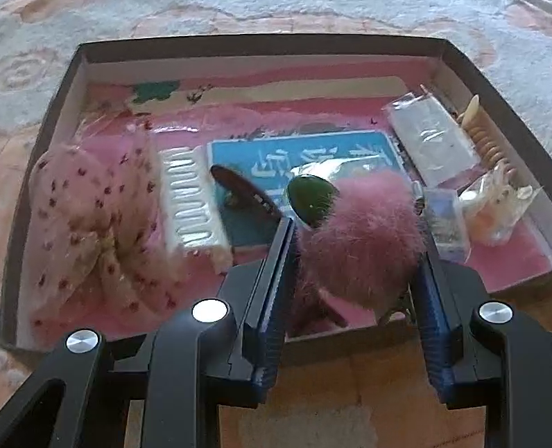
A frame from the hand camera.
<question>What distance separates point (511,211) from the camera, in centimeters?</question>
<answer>approximately 21.3 cm</answer>
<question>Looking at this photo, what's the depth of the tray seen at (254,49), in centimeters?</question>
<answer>approximately 30.1 cm</answer>
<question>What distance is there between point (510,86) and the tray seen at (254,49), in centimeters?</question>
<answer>approximately 24.3 cm</answer>
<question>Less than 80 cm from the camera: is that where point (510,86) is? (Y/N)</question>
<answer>Y</answer>
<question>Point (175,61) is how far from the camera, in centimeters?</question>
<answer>approximately 29.6 cm</answer>
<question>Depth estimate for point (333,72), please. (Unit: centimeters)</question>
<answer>approximately 31.9 cm</answer>
